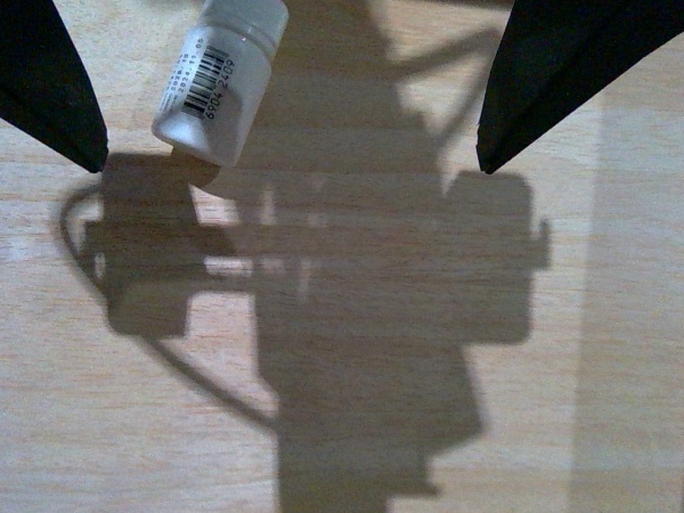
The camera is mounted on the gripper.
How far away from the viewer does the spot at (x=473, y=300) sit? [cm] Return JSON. {"result_cm": 16.1}
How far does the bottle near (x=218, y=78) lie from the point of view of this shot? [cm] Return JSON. {"result_cm": 11.8}
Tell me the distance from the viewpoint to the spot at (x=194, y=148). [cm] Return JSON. {"result_cm": 11.8}
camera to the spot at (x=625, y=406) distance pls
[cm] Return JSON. {"result_cm": 17.2}
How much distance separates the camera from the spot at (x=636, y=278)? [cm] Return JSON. {"result_cm": 17.3}
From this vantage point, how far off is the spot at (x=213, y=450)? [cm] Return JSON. {"result_cm": 14.7}
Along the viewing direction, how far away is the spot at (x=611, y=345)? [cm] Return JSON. {"result_cm": 17.2}
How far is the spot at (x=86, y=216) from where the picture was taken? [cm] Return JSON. {"result_cm": 14.1}
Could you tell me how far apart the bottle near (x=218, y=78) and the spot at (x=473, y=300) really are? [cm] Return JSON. {"result_cm": 11.0}
